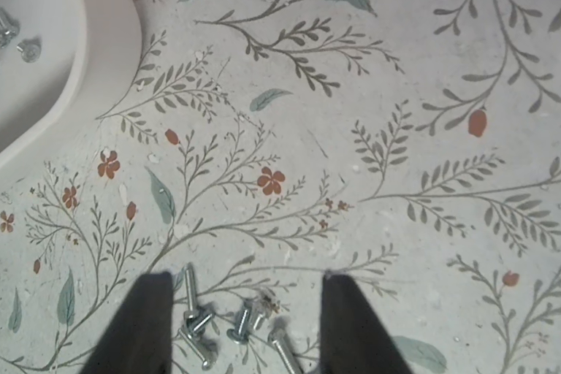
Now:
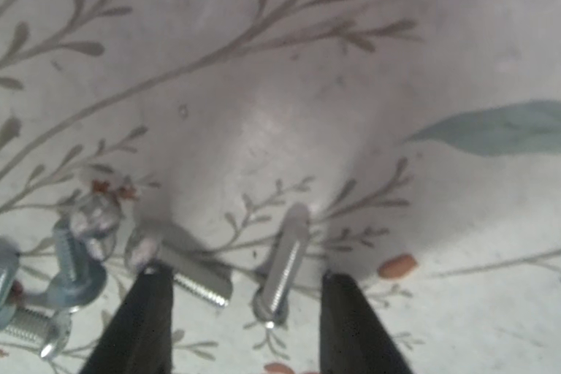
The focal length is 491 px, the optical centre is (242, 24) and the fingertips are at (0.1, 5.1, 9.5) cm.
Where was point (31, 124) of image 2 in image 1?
[257, 261]
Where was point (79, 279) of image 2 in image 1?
[241, 335]
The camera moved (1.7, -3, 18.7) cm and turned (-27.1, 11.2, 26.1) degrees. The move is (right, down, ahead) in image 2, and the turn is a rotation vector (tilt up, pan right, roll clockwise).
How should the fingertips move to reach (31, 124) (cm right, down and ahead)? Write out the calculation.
Match in image 1: (257, 261)
Lens distortion: small, but non-square pixels can throw off triangulation
Depth ≈ 9.1 cm
Right of the camera ≈ -3.9 cm
Down from the camera ≈ 1.7 cm
Offset = (right, down, depth) − fingertips = (-3.9, 1.7, 9.1) − (0.1, 5.1, 9.5) = (-4.0, -3.4, -0.4) cm
Between the fingers? no
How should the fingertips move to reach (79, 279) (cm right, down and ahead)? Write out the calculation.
Match in image 1: (241, 335)
Lens distortion: small, but non-square pixels can throw off triangulation
Depth ≈ 10.0 cm
Right of the camera ≈ -3.3 cm
Down from the camera ≈ 4.8 cm
Offset = (right, down, depth) − fingertips = (-3.3, 4.8, 10.0) − (0.1, 5.1, 9.5) = (-3.4, -0.3, 0.5) cm
Between the fingers? maybe
